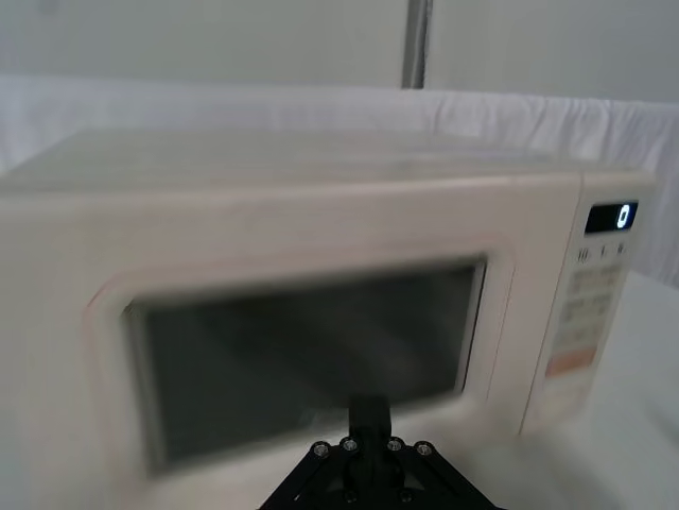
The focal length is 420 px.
The range from the camera to the point at (x=599, y=84) is 91.6 cm.
The vector from the point at (x=599, y=84) to the point at (x=397, y=32) has a length of 48.5 cm.
Of the point at (x=397, y=32) and the point at (x=159, y=490), the camera is farther from the point at (x=397, y=32).
The straight-line distance between the point at (x=381, y=166) and the point at (x=159, y=490) is 24.5 cm.
Seen from the camera, the point at (x=650, y=134) lies at a depth of 77.4 cm.
Of the point at (x=381, y=166) and the point at (x=240, y=16), the camera is farther from the point at (x=240, y=16).
